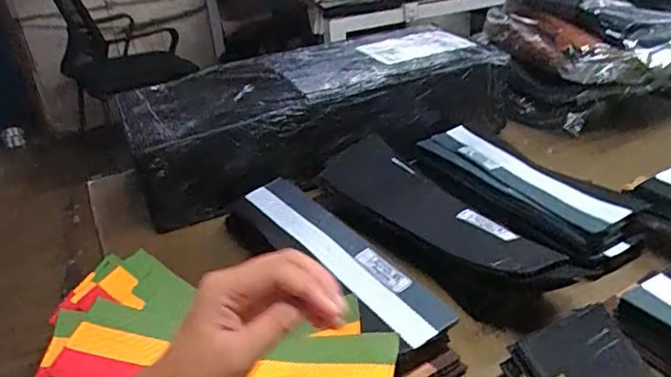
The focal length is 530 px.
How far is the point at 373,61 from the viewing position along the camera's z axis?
727 millimetres

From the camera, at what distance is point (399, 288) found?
460mm

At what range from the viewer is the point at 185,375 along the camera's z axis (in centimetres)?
28.9

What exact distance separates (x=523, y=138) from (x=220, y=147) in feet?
1.452

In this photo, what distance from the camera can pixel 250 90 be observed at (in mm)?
707

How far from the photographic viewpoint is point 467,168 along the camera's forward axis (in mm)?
645

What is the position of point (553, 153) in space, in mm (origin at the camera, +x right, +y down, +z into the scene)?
(327, -53, 798)

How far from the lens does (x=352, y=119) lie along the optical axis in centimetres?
67.6

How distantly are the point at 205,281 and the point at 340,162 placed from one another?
0.374m

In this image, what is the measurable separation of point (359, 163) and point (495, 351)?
29.3cm

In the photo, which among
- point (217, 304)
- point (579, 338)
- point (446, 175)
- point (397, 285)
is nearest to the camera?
point (217, 304)

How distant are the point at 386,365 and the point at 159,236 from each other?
379 millimetres

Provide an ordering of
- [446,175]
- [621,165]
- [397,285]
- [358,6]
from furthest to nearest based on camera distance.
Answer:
[358,6] > [621,165] > [446,175] > [397,285]

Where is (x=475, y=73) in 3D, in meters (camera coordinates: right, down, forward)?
(0.186, -0.154, 0.711)

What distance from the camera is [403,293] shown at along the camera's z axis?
45.1 centimetres

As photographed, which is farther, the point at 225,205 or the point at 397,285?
the point at 225,205

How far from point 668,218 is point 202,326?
0.426m

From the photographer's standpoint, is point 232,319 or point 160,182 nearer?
point 232,319

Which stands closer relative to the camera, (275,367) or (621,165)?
(275,367)

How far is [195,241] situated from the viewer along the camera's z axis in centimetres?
66.8

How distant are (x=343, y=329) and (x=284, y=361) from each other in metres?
0.053

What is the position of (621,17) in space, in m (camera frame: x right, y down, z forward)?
(0.376, -0.226, 0.702)

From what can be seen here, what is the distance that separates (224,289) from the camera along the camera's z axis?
0.302m
